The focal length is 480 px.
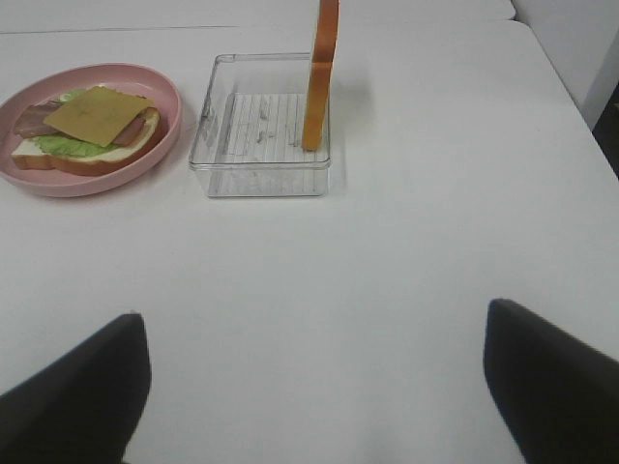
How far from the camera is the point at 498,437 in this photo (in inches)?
12.83

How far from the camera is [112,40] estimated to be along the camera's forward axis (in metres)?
0.682

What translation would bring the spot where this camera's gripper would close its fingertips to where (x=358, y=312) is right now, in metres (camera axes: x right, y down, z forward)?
(0.039, 0.048, 0.270)

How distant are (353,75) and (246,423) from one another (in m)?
0.429

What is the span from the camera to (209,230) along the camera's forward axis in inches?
17.85

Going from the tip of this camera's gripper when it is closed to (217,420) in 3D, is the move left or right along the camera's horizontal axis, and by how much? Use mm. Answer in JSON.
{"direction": "left", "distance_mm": 65}

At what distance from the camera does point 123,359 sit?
0.341ft

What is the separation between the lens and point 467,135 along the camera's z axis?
0.526 meters

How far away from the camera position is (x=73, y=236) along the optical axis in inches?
17.92

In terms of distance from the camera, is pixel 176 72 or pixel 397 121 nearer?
pixel 397 121

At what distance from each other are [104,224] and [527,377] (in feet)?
1.426

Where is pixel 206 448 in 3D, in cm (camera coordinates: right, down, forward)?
(-7.0, 15.7, 32.9)

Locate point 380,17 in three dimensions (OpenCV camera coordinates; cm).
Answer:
(10.2, -28.2, 69.8)

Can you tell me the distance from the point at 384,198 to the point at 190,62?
13.39 inches

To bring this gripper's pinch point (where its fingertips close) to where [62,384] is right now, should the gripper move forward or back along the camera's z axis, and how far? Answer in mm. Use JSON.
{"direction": "back", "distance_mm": 36}

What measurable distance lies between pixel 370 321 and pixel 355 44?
412 mm

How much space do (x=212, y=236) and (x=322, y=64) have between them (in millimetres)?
188

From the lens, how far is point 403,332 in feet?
1.240

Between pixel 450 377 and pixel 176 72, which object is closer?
pixel 450 377

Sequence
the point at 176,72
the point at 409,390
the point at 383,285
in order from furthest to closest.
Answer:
the point at 176,72 > the point at 383,285 > the point at 409,390

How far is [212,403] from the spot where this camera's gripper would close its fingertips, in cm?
26.0

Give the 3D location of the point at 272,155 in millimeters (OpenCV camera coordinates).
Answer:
(-40, -64, 518)

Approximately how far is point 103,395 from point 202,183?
38.1cm

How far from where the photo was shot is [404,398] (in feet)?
1.131

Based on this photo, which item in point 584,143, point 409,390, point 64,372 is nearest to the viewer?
point 64,372

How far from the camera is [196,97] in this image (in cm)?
59.1

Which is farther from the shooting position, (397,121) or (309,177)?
(397,121)
